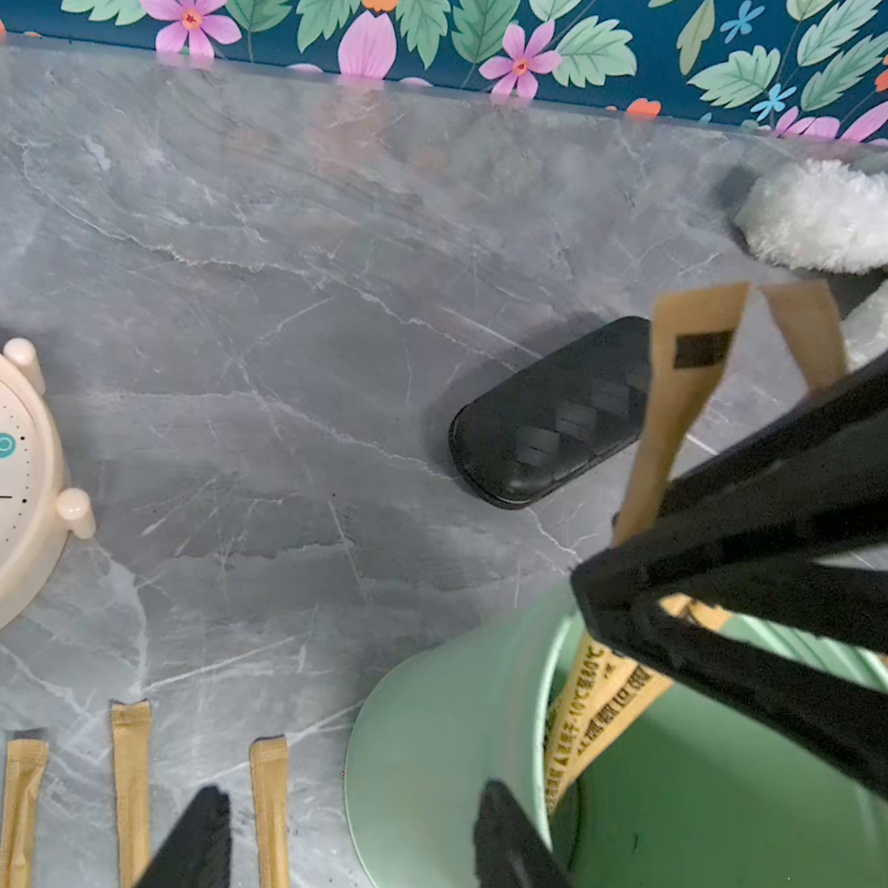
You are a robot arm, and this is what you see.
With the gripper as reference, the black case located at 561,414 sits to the right.
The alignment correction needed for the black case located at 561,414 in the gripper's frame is 100 millimeters to the right and 25 millimeters down.
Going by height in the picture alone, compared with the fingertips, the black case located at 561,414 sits higher.
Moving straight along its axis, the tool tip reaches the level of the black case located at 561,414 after 219 millimeters.
